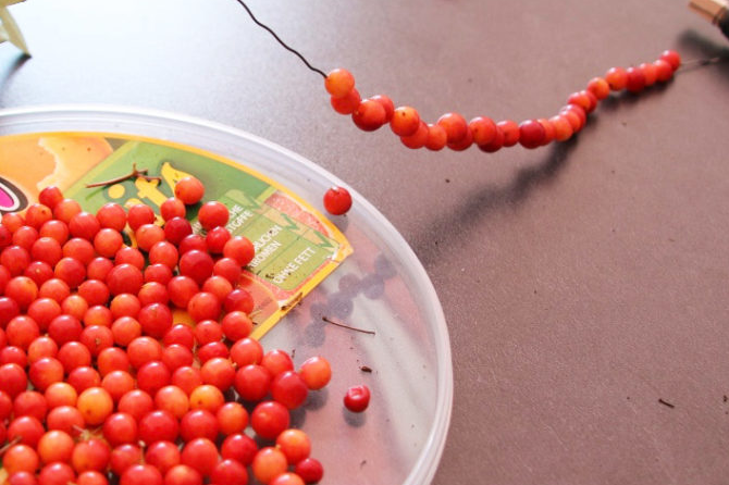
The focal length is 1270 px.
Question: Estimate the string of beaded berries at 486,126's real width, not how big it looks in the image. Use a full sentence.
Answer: A grasp on the string of beaded berries at 486,126 requires a jaw opening of about 0.010 metres.

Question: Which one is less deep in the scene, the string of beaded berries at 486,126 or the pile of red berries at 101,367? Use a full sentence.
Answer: Out of the string of beaded berries at 486,126 and the pile of red berries at 101,367, closest to the camera is the pile of red berries.

